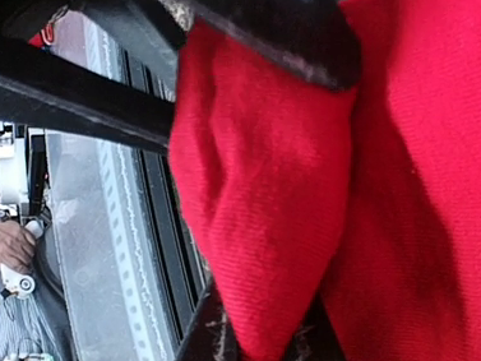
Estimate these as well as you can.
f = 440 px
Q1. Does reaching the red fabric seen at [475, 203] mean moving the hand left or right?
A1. right

